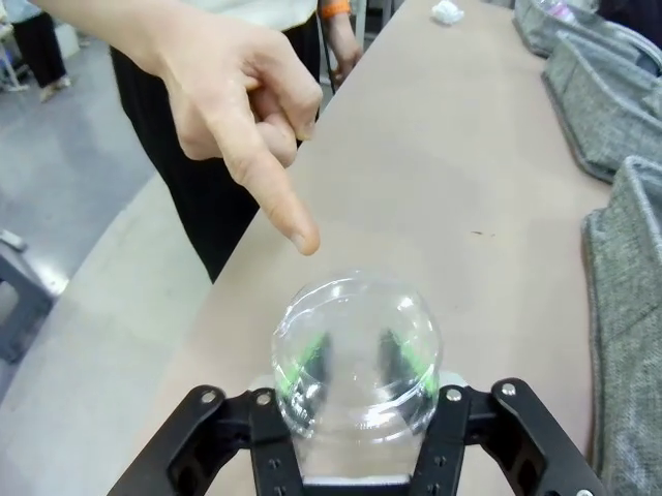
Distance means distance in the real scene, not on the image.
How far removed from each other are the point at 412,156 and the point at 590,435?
0.277 meters

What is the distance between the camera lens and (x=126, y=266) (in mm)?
1351

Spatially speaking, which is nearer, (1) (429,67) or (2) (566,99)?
(2) (566,99)

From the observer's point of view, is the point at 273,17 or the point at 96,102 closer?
the point at 273,17

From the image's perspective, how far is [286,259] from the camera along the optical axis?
26.5 cm

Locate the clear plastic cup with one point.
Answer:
(357, 346)

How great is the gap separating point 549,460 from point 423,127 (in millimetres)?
351

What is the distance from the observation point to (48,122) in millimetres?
2117

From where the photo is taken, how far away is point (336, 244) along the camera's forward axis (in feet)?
0.896

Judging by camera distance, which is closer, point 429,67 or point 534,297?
point 534,297

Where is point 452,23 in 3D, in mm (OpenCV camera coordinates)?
(231, -448, 608)

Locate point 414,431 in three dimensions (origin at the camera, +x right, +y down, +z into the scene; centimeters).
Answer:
(2.4, 5.3, 10.1)

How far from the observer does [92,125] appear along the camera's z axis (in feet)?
6.640

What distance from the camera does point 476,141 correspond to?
35.8cm

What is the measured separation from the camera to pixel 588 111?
32.4 centimetres

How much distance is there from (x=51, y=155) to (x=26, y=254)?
2.791 ft

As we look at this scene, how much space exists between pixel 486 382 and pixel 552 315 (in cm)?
7.7

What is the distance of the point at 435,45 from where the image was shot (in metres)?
0.522
